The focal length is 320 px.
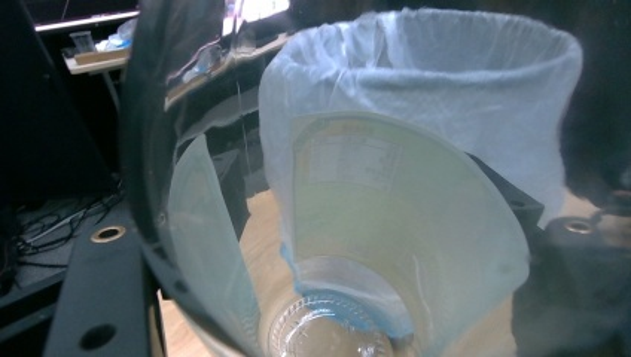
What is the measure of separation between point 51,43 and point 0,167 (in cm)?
62.9

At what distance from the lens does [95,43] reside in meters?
1.368

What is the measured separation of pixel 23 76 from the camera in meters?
1.303

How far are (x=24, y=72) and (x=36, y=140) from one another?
0.990 ft

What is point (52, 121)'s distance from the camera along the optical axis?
4.566ft

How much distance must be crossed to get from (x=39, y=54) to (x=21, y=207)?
82.0 cm

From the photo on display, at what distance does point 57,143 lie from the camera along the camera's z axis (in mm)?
1443

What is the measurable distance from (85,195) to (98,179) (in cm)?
13.5

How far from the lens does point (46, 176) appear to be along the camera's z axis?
1.522 meters

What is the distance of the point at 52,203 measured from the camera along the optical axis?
1638 mm

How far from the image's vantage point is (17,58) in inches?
50.17

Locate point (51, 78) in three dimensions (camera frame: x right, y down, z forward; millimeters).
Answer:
(-1080, -412, 1309)

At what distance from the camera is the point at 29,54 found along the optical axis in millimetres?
1272

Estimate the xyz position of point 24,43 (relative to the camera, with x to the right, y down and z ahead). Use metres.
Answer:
(-1.140, -0.529, 1.258)

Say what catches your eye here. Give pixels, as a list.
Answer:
- bin (447, 95)
- bottle (335, 246)
